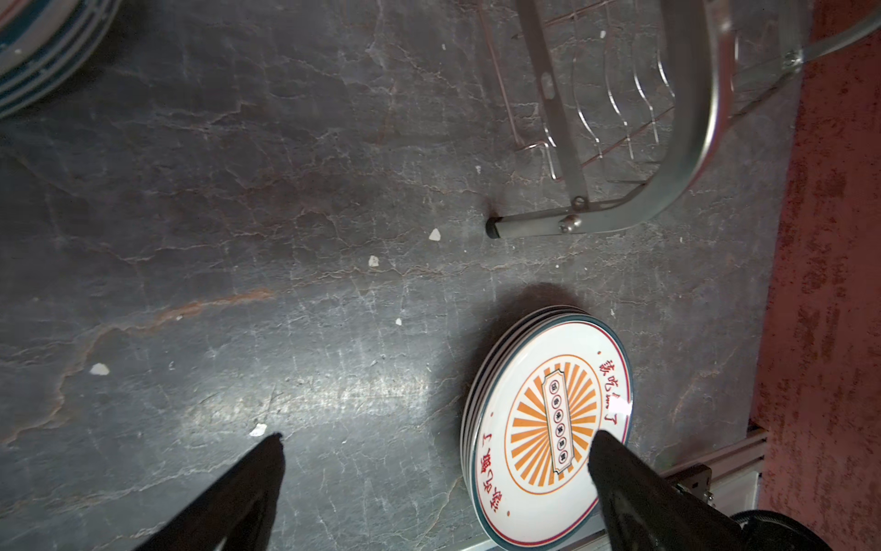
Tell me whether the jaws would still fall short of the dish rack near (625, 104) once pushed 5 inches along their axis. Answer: Yes.
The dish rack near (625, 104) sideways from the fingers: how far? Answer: Right 7.3 inches.
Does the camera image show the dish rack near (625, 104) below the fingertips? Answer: No.
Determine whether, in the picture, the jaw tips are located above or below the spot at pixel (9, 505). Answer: Above.
